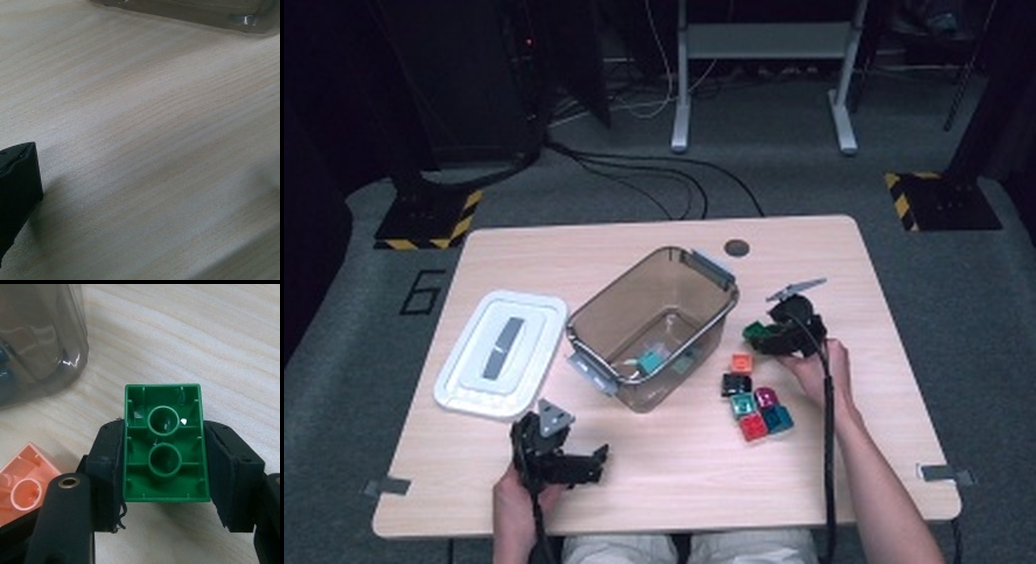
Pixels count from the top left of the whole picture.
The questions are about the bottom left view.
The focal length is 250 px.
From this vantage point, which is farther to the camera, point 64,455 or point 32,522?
point 64,455

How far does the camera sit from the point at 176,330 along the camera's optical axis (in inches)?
6.20

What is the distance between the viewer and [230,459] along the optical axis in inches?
2.87

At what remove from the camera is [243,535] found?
0.112 m

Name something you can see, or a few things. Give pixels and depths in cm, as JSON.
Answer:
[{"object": "orange brick", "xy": [17, 488], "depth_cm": 10.2}, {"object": "green brick", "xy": [163, 451], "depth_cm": 9.3}]

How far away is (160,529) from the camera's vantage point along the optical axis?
0.116 m

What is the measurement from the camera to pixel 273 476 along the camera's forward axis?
0.229 feet

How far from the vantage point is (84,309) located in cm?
17.0

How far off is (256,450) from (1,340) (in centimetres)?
16.5

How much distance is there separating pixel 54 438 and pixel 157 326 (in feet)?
0.305

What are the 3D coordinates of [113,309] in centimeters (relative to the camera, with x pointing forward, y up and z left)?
(16.9, 7.7, 1.7)

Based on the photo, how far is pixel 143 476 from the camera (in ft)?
0.299

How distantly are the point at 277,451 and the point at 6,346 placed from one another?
168 millimetres

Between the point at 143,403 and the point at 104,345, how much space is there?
0.070 meters

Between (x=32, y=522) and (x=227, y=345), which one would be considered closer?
(x=32, y=522)

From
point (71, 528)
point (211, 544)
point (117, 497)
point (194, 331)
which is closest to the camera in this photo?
point (71, 528)

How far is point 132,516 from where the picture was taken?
119 mm

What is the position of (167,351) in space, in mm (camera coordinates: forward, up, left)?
(152, 44, -16)
